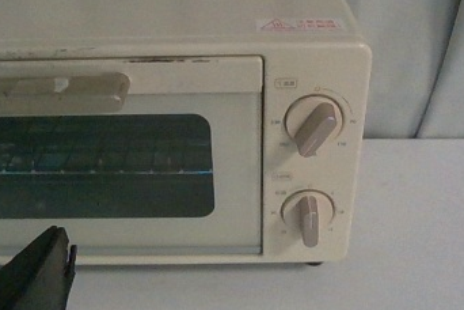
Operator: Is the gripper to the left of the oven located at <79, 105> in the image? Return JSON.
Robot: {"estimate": false}
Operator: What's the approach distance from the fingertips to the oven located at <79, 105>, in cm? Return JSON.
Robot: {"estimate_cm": 17.8}
